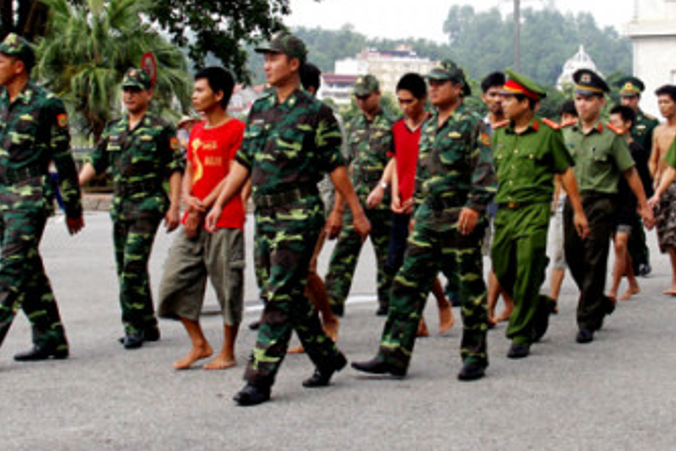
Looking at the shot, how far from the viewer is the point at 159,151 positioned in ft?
31.2

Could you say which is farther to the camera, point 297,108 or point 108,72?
point 108,72

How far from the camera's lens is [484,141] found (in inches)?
335

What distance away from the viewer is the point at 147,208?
938 cm

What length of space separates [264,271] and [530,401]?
155 centimetres

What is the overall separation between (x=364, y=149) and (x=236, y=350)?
2.18 metres

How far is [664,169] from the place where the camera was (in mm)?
11730

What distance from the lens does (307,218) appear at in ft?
24.7

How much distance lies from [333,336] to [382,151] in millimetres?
1649

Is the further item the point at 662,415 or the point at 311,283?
the point at 311,283

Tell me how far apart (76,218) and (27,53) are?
1.07 m

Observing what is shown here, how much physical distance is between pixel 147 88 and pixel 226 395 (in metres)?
2.79

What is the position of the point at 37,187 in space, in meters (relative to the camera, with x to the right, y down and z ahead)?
(-1.73, -0.22, 8.58)

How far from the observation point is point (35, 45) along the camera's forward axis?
27769mm

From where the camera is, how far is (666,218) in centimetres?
1328

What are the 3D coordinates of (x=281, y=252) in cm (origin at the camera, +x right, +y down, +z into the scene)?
(-29, 14, 750)

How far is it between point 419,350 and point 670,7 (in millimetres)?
15436

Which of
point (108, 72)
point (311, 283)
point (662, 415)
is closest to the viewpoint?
point (662, 415)

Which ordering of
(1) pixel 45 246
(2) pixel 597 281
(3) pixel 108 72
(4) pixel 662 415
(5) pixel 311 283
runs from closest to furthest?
(4) pixel 662 415 < (5) pixel 311 283 < (2) pixel 597 281 < (1) pixel 45 246 < (3) pixel 108 72

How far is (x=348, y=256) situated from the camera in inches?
402

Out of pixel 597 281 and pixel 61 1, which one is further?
pixel 61 1

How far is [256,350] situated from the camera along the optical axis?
24.4 ft

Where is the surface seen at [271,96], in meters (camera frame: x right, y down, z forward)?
(-0.35, -0.68, 7.73)
